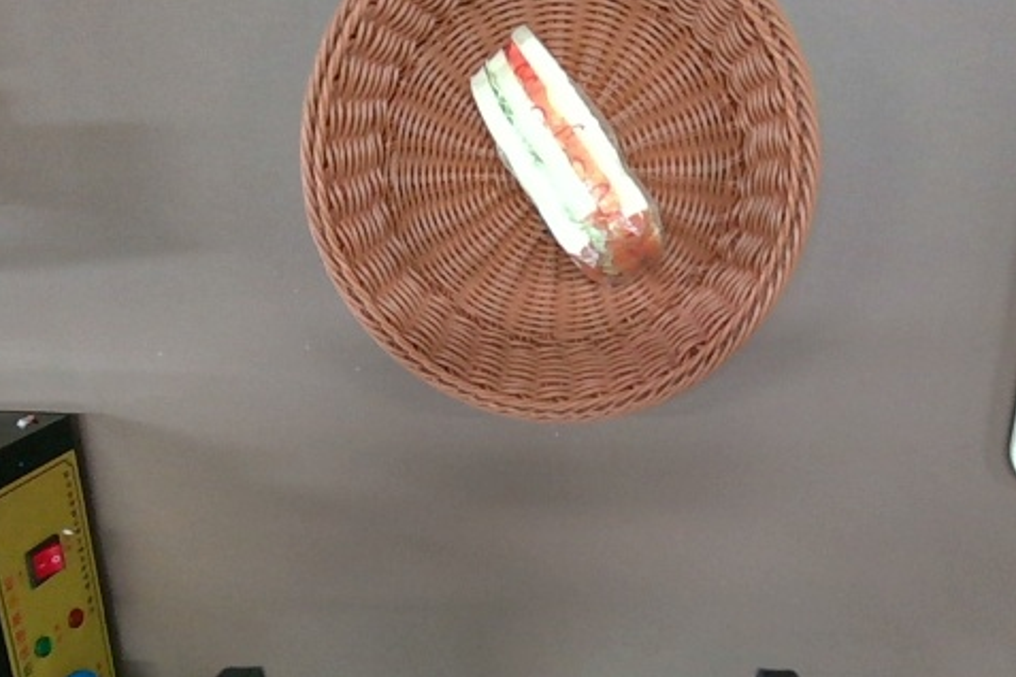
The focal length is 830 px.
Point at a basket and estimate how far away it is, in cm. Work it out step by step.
Position in the image: (650, 11)
Opposite edges: (303, 158), (818, 158)
Size in the image = 818 - 303 = 515 px
True size ≈ 29.1 cm
Distance from the camera = focal length × true size / size in the image = 830 × 29.1 / 515 = 46.9 cm
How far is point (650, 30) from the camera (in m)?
0.479
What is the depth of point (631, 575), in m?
0.603
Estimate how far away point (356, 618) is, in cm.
62.4
